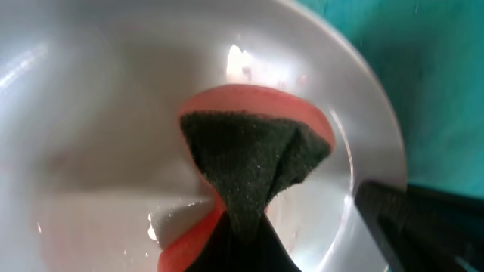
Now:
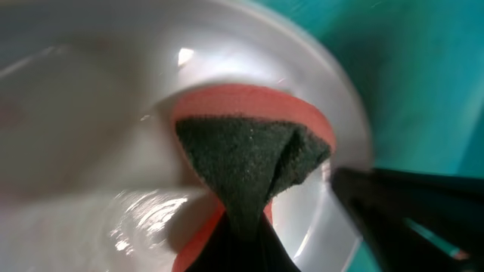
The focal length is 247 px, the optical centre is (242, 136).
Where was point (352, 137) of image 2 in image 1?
[384, 152]
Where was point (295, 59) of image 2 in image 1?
[319, 64]
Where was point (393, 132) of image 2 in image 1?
[436, 150]
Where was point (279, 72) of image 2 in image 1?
[301, 78]
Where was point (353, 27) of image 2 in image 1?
[388, 31]
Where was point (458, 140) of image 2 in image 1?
out of view
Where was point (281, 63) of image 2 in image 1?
[304, 67]
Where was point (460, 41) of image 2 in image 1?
out of view
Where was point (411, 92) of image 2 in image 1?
[461, 106]
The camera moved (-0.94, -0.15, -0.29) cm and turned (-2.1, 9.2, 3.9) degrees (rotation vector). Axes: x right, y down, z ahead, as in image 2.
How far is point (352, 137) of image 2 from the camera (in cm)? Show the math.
Match in image 1: (384, 152)
Lens distortion: small
With the camera's turn undone = (384, 152) rotated by (2.1, -9.2, -3.9) degrees = (336, 134)
Disparity in x = 336 - 352 = -16 px
Pixels from centre = 336 - 242 = 94 px
Depth = (focal length * move right - pixels from centre * move ahead) / disparity = (247 * (-0.94) - 94 * (-0.29)) / (-16) = (-232.18 - (-27.26)) / (-16) = -204.92 / (-16) = 12.8 cm
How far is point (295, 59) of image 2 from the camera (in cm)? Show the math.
Match in image 1: (319, 64)
Lens distortion: small
With the camera's turn undone = (319, 64) rotated by (2.1, -9.2, -3.9) degrees = (273, 53)
Disparity in x = 273 - 295 = -22 px
Pixels from centre = 273 - 242 = 31 px
Depth = (focal length * move right - pixels from centre * move ahead) / disparity = (247 * (-0.94) - 31 * (-0.29)) / (-22) = (-232.18 - (-8.99)) / (-22) = -223.19 / (-22) = 10.1 cm
